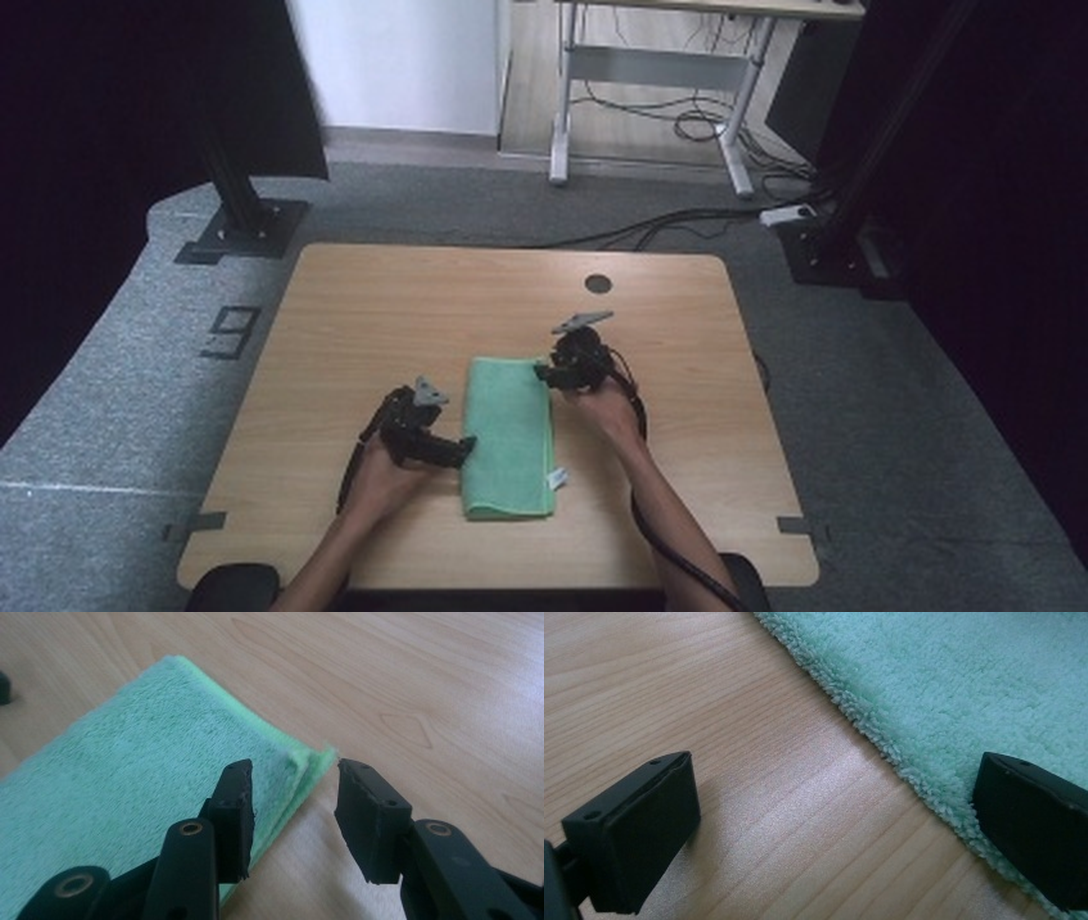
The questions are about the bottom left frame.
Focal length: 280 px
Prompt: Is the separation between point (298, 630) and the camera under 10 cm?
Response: No

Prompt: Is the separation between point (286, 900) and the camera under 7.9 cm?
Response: No

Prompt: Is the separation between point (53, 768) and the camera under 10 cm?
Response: No

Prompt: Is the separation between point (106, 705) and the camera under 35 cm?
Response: Yes

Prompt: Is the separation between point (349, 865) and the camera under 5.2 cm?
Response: No

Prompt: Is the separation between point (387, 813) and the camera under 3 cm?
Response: No

